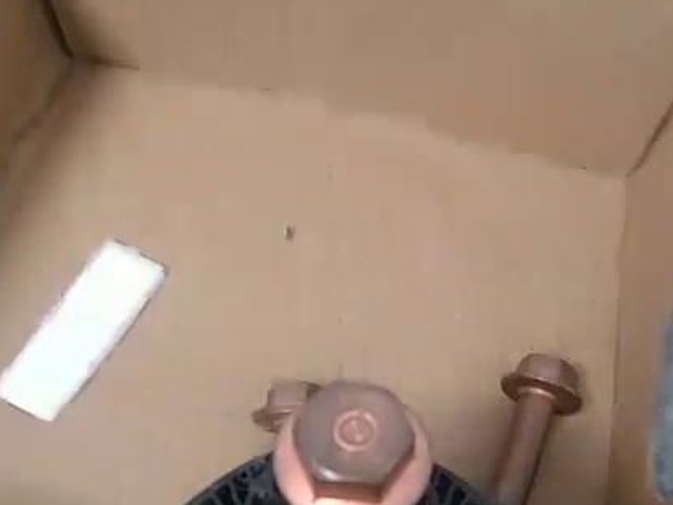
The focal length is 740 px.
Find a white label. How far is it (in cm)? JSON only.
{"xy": [81, 328], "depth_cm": 19.6}
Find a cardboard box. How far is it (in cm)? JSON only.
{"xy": [342, 204], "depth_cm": 22.4}
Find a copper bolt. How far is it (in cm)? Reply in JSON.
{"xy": [348, 448], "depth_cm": 10.5}
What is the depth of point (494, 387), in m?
0.204
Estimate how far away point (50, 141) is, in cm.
22.2
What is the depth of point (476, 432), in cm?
19.8
